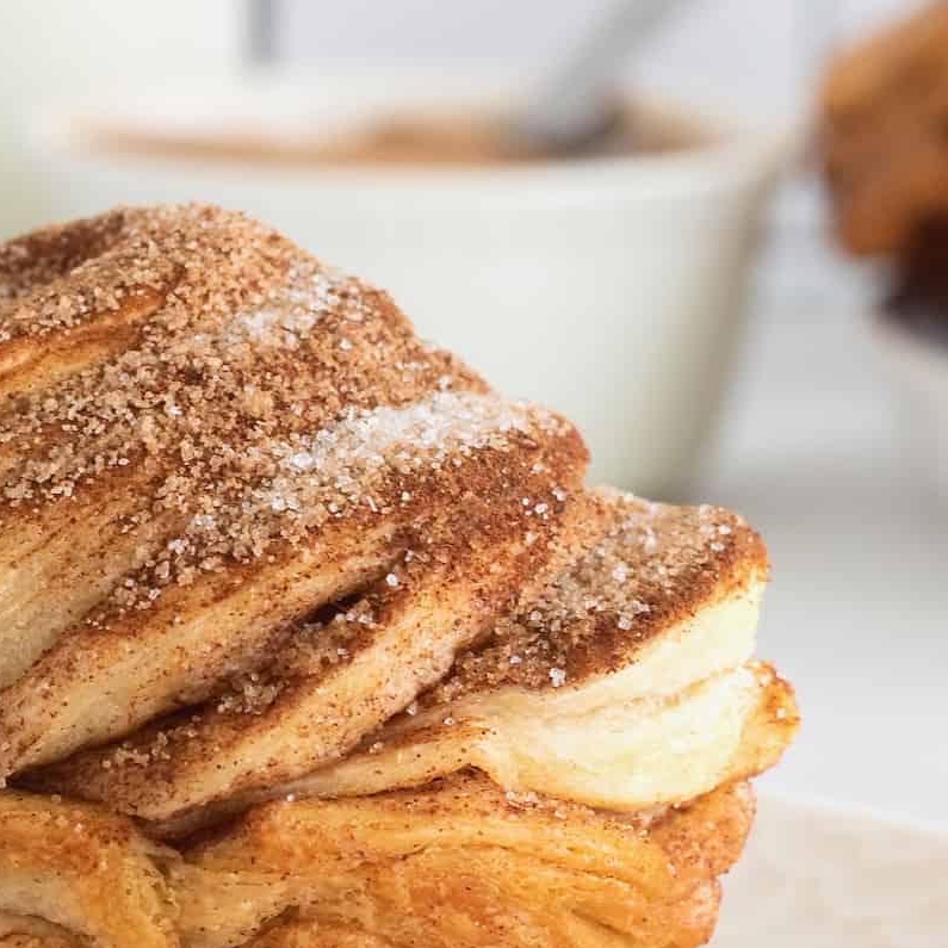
How much length does the white ceramic bowl at pixel (483,240) have?
A. 14.1 cm
B. 6.4 cm
C. 9.5 cm
=> C. 9.5 cm
At what distance from the camera does the white ceramic bowl at pixel (483,240) appear?
A. 16.4 cm
B. 30.5 cm
C. 57.0 cm
=> C. 57.0 cm
